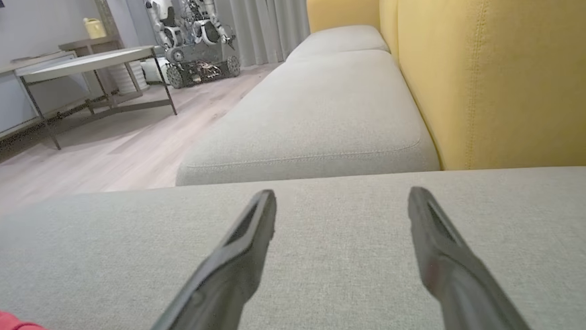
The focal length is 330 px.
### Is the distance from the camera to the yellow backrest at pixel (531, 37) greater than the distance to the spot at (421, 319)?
Yes

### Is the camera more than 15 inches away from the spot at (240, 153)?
Yes

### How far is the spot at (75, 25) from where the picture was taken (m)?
3.151 meters

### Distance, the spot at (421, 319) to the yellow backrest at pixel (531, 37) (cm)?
43.2 centimeters

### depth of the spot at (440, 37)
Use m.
0.605 meters

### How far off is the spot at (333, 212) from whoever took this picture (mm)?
387 millimeters

